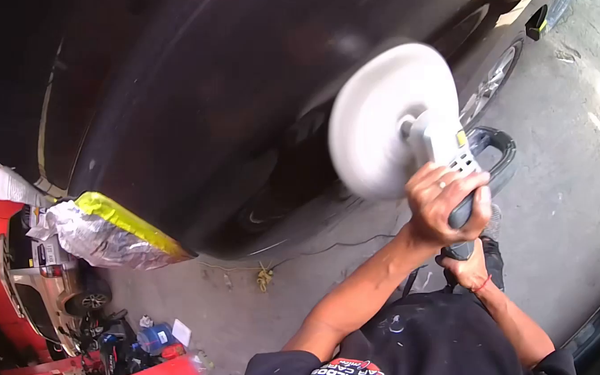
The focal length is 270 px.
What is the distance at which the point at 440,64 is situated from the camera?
0.336m

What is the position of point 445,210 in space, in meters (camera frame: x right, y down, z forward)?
(0.145, 0.021, 0.245)

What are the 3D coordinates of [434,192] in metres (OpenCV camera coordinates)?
(0.142, 0.004, 0.264)

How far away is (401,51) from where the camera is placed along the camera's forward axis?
0.301 m

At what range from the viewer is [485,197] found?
236 millimetres

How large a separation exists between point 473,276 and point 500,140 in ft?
0.758

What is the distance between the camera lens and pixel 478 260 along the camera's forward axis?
15.32 inches

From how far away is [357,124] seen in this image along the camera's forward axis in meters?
0.335

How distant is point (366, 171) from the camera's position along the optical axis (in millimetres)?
372

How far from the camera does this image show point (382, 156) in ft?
1.186

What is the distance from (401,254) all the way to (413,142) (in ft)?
0.468

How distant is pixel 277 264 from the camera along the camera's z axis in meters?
1.650

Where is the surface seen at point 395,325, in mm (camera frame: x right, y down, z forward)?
(146, 206, 356)

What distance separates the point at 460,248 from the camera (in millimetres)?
383

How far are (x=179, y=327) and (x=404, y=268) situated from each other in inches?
114.88
